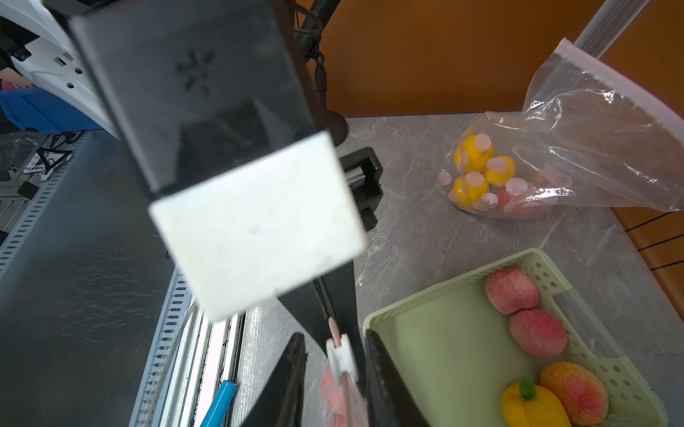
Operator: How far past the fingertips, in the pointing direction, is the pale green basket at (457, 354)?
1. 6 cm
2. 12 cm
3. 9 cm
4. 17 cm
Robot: 4
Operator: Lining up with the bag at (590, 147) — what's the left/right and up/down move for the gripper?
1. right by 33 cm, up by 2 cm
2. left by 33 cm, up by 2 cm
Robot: 1
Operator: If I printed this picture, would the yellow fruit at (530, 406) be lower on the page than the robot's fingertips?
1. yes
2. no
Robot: 1
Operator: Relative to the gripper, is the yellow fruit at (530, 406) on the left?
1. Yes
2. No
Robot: 2
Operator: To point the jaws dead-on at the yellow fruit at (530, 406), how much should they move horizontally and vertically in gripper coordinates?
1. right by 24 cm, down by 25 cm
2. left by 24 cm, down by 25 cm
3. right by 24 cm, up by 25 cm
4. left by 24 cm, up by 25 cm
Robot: 1
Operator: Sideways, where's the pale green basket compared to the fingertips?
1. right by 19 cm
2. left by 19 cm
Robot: 1
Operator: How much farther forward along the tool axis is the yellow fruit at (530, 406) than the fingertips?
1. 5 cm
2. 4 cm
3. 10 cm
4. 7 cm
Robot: 3
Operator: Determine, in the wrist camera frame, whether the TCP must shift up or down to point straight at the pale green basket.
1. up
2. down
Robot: 2
